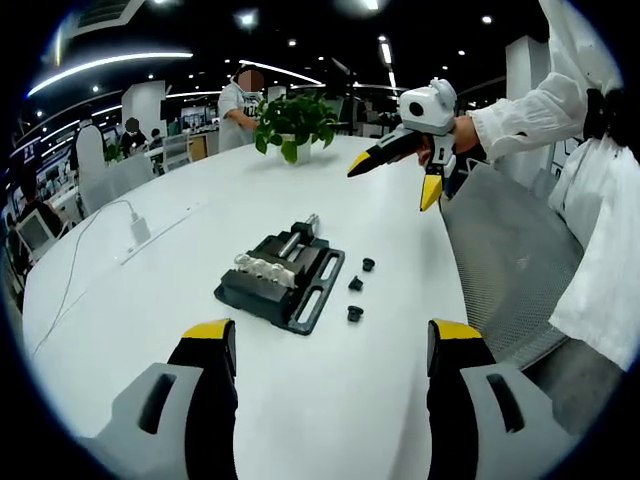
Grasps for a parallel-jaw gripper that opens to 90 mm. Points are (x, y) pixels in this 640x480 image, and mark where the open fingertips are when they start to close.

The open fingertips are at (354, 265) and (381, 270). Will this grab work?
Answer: Yes

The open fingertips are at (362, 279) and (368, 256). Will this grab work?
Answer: Yes

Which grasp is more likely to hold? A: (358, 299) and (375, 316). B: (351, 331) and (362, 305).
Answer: B

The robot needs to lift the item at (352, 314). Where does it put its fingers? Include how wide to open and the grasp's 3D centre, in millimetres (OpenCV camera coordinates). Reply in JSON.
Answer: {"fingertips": [[339, 313], [369, 317]], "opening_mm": 34, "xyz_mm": [31, 93, 226]}

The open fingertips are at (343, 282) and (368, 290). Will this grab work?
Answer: Yes

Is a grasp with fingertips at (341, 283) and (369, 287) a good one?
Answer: Yes

